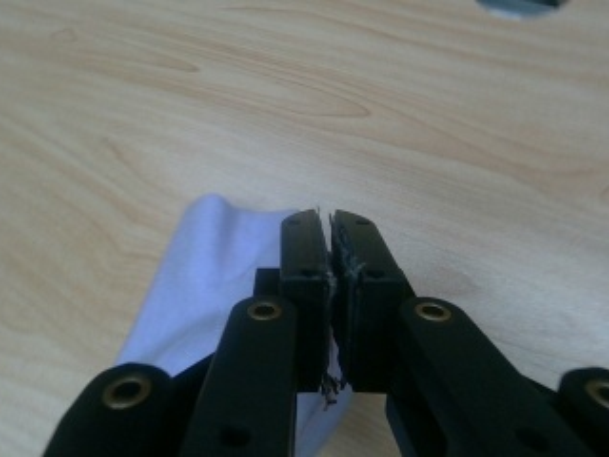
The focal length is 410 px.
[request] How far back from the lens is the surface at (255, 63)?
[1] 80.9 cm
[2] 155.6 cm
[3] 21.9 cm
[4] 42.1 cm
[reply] 3
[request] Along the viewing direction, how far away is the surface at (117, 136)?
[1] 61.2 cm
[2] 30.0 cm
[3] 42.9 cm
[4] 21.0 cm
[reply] 4
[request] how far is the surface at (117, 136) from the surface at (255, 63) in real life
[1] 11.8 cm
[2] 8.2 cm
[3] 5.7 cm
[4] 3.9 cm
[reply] 2
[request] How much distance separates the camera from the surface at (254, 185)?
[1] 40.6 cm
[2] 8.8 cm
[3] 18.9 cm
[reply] 3
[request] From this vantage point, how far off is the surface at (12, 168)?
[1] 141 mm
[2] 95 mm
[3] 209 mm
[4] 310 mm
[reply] 3
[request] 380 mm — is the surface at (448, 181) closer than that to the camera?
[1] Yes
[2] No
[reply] 1
